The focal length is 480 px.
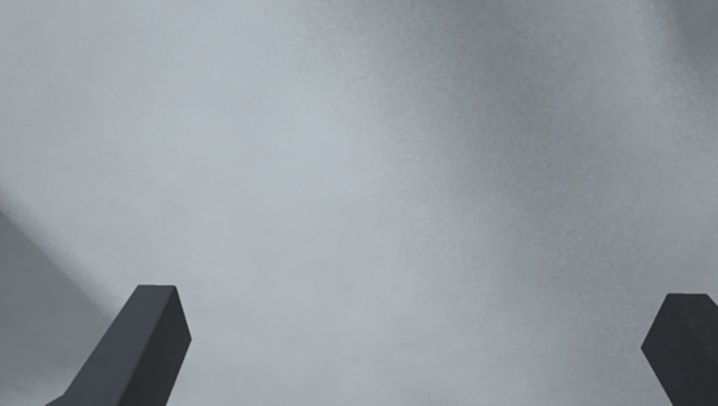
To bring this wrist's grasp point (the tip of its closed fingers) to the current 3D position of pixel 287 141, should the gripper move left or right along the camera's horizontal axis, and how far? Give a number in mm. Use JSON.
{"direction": "left", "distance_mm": 37}

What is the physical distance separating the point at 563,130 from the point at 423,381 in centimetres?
14.8

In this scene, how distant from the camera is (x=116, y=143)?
0.542 ft

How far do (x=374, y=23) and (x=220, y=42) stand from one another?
4.7 cm

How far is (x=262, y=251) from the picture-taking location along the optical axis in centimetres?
19.5

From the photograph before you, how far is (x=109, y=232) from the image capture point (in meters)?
0.187

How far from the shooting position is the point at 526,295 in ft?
0.706

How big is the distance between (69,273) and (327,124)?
127 mm

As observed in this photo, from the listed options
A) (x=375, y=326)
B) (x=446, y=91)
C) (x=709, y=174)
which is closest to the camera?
(x=446, y=91)

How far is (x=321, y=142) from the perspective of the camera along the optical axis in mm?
167

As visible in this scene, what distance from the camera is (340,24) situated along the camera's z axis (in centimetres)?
14.4

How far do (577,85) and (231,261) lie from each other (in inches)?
5.67

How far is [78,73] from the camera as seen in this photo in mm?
151

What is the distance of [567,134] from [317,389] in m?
0.174

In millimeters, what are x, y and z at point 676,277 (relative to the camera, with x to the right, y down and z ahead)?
(139, 33, 212)

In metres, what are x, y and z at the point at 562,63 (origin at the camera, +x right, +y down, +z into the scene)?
(0.064, -0.044, 0.153)

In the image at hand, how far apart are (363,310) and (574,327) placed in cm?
10.1

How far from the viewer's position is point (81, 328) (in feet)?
0.717

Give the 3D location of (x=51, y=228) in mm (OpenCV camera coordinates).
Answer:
(-118, 10, 185)

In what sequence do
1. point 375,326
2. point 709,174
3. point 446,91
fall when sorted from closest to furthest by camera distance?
point 446,91 → point 709,174 → point 375,326

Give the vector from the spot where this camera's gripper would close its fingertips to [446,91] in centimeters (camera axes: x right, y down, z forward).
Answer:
(1.7, -6.0, 5.7)

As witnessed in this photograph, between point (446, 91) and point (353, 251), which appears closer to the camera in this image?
point (446, 91)

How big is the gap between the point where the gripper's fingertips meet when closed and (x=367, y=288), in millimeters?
110

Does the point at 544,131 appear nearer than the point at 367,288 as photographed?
Yes

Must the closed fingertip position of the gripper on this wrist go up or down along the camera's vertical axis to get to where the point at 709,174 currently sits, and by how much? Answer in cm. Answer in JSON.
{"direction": "up", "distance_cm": 3.5}

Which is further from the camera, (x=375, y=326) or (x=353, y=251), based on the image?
(x=375, y=326)

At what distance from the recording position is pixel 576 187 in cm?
18.2
